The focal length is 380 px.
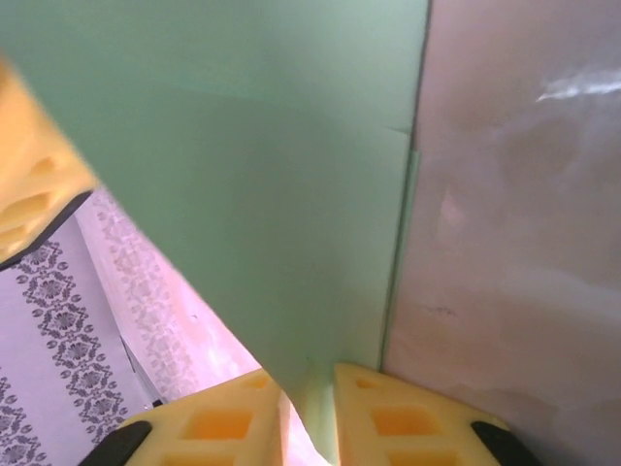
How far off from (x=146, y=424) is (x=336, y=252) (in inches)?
1.78

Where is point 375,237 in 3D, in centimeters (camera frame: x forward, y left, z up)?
(7.1, -1.2, 0.0)

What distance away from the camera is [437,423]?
0.064 m

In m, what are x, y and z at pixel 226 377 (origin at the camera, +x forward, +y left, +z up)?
(0.193, 0.043, -0.071)

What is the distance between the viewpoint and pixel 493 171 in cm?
5.1

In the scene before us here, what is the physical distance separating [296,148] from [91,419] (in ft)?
2.532

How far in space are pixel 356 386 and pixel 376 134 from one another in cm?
4.9

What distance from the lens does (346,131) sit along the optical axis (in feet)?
0.216

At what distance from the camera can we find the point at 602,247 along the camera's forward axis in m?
0.043

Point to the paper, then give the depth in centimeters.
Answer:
(272, 175), 7.5 centimeters

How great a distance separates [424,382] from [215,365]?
0.498 feet

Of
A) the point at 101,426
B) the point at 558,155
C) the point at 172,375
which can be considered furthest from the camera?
the point at 101,426

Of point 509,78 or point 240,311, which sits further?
point 240,311

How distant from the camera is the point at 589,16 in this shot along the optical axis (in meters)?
0.038

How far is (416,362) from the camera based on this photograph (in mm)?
75

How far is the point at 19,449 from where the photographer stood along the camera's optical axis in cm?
59.7

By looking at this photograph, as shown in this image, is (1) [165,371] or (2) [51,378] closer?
(1) [165,371]

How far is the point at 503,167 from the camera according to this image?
4.9cm
